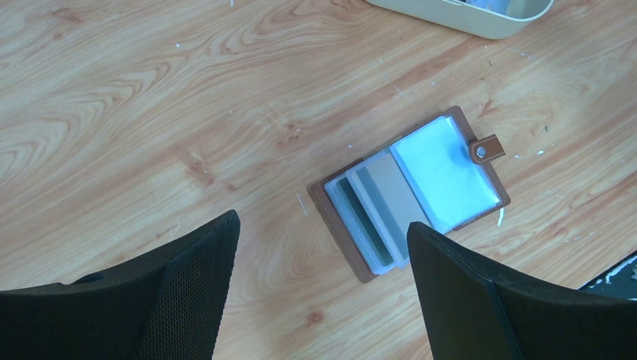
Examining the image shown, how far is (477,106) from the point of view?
321mm

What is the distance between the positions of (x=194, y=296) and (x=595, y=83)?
42.3cm

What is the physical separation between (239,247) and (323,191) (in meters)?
0.091

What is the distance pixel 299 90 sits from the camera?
305 millimetres

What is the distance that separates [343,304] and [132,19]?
1.068ft

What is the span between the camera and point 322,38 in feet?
1.015

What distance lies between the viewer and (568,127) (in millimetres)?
329

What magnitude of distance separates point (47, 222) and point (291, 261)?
8.47 inches

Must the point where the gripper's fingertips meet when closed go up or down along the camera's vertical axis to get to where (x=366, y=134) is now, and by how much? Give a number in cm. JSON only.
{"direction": "up", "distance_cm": 6.5}

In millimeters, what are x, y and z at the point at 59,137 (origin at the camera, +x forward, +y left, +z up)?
(283, 234, 40)

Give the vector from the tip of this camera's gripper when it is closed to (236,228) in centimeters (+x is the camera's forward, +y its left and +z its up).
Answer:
(-0.1, 3.9, -0.2)

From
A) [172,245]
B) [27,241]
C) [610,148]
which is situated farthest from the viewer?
[610,148]

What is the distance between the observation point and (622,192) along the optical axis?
331 millimetres

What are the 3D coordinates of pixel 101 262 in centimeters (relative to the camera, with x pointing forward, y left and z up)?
(28.1, 19.6, -6.9)

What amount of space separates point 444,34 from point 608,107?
0.191 m

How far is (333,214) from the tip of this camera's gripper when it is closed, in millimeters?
148

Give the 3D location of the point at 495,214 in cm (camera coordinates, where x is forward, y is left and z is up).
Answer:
(31.7, -16.9, -3.0)

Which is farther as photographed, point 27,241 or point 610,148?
point 610,148

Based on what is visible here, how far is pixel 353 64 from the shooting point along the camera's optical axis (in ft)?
1.021

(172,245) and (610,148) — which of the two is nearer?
(172,245)

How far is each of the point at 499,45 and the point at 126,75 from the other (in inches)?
14.22

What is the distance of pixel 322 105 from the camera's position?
1.005 ft

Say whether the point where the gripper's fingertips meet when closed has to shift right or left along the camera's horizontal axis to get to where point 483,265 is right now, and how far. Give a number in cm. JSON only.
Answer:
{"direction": "right", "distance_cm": 4.4}

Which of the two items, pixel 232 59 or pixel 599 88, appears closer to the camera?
pixel 232 59

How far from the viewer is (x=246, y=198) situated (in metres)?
0.296

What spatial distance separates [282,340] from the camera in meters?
0.293

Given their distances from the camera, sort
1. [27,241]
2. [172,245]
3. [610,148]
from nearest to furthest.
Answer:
[172,245] → [27,241] → [610,148]
